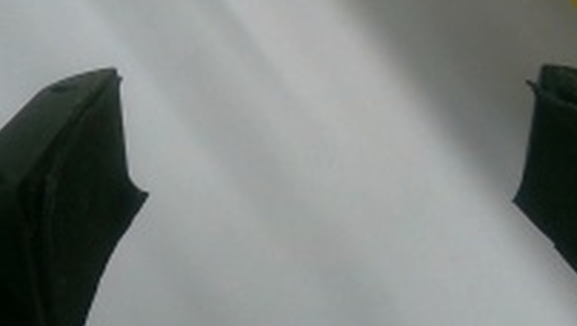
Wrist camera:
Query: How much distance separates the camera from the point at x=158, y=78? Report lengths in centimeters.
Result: 25.9 cm.
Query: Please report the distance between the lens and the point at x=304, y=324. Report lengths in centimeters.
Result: 27.0 cm.
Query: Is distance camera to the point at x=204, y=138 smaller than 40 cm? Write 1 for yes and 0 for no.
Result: 1
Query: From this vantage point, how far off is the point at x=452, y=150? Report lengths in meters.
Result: 0.266 m.
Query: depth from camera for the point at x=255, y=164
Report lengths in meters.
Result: 0.264 m.
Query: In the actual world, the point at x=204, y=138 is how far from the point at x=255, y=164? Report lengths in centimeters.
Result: 2.4 cm.
